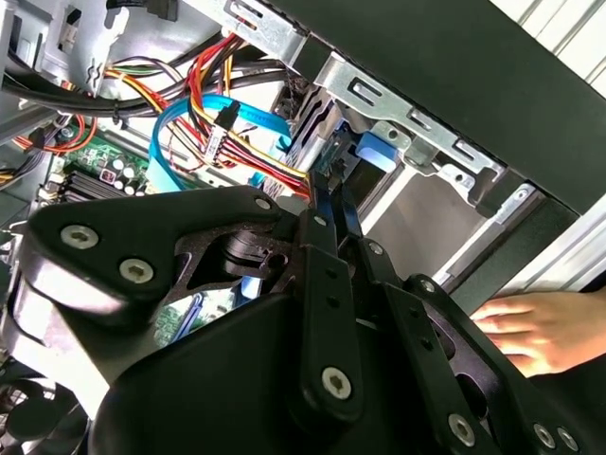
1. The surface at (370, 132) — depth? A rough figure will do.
~15 centimetres.
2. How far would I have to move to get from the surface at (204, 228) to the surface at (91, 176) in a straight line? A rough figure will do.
~26 centimetres.
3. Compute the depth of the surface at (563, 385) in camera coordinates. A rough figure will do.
~50 centimetres.
